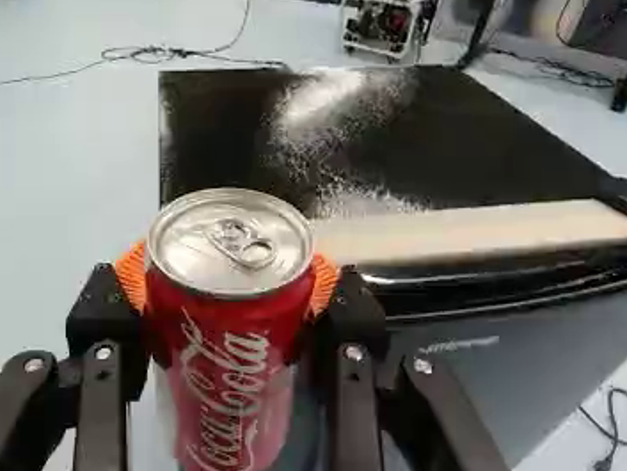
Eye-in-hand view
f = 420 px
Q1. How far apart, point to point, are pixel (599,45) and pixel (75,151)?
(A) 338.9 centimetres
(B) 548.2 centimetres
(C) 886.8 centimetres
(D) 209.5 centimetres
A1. (A) 338.9 centimetres

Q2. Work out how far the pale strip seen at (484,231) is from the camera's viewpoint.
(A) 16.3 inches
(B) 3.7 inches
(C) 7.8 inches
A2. (A) 16.3 inches

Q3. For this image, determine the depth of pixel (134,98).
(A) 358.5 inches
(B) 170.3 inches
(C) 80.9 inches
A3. (C) 80.9 inches

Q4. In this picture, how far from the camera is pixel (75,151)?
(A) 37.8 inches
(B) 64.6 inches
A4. (B) 64.6 inches

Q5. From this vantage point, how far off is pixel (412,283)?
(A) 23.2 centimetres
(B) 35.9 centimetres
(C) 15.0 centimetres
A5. (B) 35.9 centimetres

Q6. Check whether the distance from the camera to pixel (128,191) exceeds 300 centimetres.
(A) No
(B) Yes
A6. (A) No

